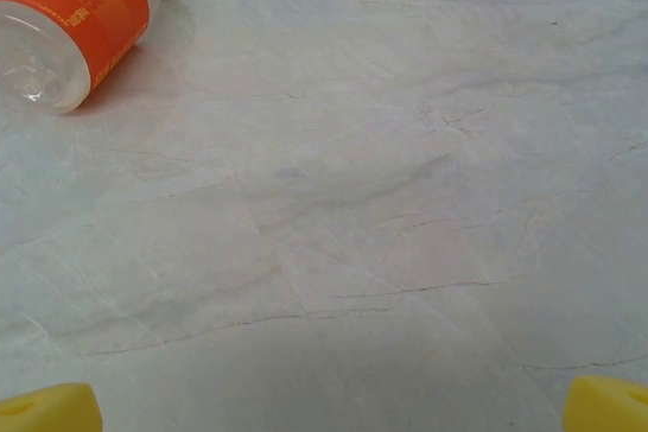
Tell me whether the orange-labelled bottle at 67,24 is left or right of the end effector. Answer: left
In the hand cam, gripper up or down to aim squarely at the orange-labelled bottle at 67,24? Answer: up
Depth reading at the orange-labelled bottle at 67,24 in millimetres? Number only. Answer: 221
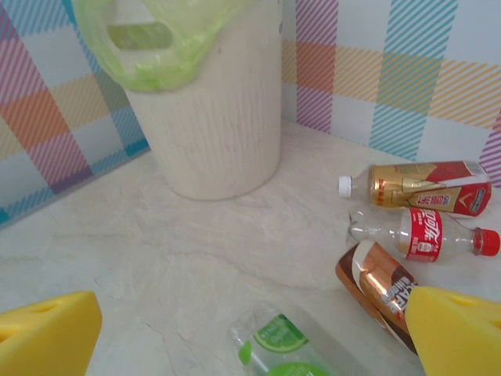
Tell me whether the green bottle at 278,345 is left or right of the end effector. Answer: right
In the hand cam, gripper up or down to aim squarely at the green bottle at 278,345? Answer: down
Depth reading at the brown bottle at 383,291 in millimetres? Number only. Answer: 292
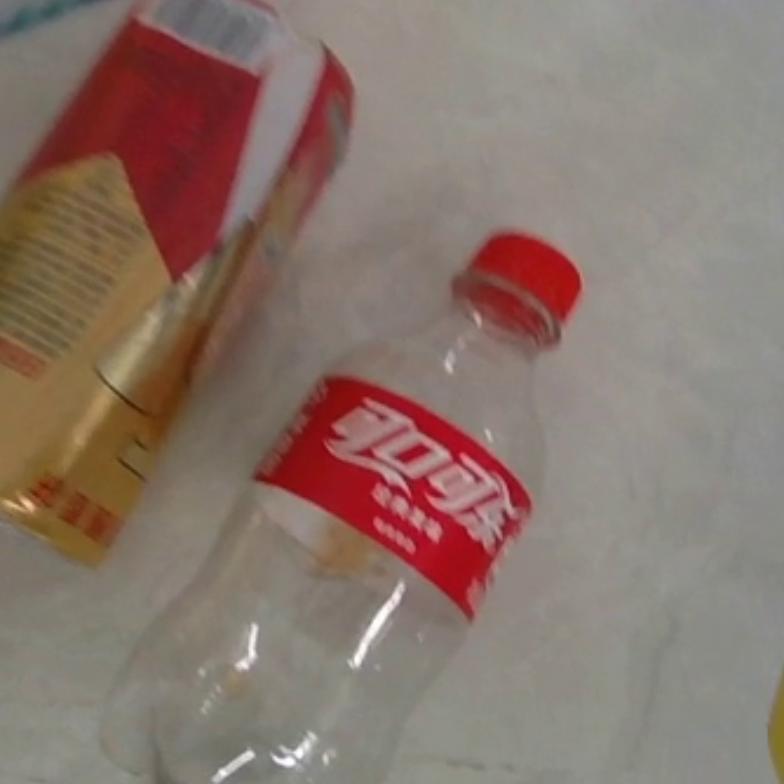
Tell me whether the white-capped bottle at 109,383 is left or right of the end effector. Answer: left
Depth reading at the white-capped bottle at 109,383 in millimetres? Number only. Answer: 199
